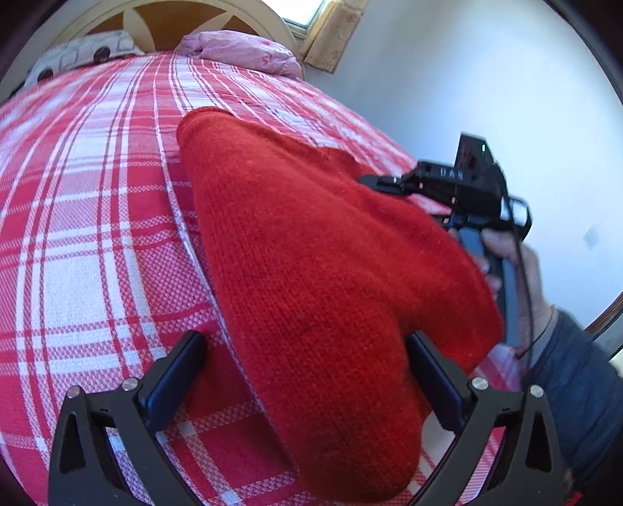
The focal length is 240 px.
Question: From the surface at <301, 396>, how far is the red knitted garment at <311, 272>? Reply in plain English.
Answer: Looks like 4.6 centimeters.

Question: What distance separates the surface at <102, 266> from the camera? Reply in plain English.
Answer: Its depth is about 9.8 centimeters.

